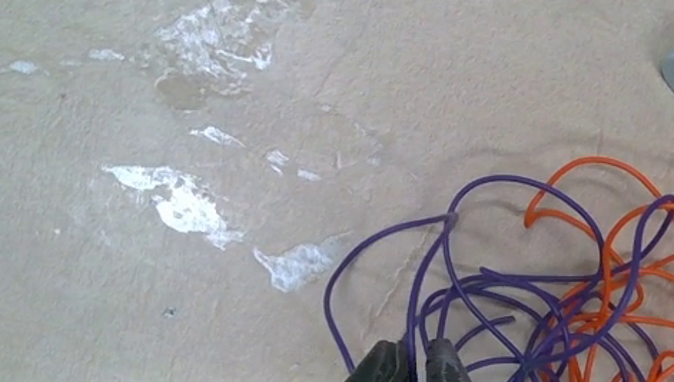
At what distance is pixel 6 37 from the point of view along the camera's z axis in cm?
19.9

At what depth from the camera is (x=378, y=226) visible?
0.196 m

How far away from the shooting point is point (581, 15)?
7.85 inches

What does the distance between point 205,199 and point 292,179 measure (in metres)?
0.027

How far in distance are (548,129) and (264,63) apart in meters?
0.093

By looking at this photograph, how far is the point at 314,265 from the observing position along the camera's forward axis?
196 millimetres

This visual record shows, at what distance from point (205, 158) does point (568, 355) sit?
128 mm

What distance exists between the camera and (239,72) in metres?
0.199

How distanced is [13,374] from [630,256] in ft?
0.640

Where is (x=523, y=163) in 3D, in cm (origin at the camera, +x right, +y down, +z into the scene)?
(6.1, -0.9, 19.7)

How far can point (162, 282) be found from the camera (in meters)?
0.196

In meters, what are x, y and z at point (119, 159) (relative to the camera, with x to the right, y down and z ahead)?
(-0.063, -0.009, 0.197)

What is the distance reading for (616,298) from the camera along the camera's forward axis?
19.3cm

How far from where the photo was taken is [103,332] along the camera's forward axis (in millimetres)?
195

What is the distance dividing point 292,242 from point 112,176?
5.6cm

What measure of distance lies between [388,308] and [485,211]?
0.146 feet

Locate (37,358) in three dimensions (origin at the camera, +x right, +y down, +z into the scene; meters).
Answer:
(-0.087, 0.050, 0.195)

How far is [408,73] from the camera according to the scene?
19.8 cm
